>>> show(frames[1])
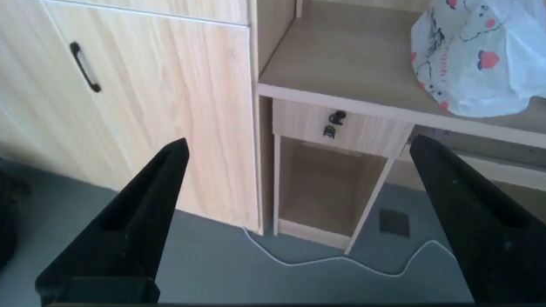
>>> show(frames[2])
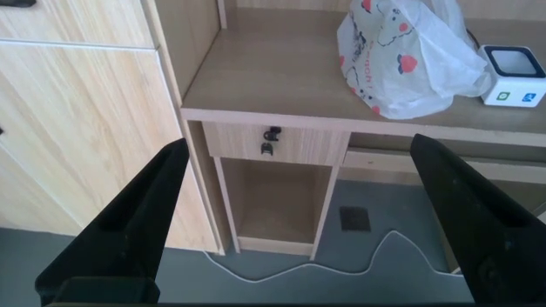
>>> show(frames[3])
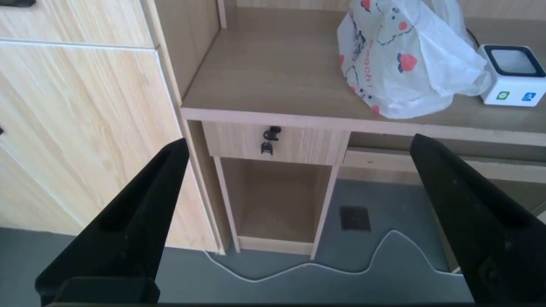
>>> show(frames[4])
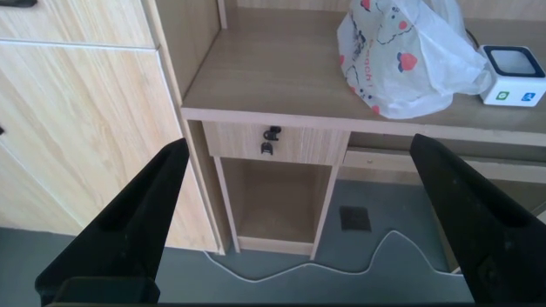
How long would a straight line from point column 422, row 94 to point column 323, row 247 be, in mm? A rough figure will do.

About 733 mm.

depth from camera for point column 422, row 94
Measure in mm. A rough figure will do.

About 443 mm.

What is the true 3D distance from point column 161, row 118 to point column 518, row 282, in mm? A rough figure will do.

About 552 mm.

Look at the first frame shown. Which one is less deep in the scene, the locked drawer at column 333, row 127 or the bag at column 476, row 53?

The bag.

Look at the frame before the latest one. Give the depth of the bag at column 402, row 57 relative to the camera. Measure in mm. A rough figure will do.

About 417 mm.

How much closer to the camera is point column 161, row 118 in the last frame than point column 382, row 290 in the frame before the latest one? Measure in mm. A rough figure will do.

410 mm.

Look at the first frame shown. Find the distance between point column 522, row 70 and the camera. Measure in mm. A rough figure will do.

About 417 mm.

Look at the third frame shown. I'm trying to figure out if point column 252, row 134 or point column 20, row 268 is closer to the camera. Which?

Point column 252, row 134.

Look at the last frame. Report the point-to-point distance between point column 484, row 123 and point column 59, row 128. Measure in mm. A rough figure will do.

About 816 mm.

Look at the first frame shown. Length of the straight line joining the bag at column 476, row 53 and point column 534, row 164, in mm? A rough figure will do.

About 312 mm.

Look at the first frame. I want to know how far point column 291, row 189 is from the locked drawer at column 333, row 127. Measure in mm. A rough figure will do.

About 496 mm.

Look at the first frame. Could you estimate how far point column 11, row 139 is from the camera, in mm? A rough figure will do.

About 1005 mm.

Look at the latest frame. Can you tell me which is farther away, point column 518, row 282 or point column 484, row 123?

Point column 484, row 123.

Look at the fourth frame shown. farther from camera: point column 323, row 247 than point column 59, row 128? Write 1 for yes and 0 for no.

1

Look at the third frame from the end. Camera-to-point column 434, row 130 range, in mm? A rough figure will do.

About 507 mm.

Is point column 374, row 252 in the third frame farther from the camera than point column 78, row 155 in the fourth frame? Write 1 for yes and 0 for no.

1

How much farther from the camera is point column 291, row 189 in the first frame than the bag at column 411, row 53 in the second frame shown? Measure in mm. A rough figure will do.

642 mm.

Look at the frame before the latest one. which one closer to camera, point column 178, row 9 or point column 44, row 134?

Point column 178, row 9.

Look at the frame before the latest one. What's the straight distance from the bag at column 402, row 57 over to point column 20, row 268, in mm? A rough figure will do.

About 1291 mm.

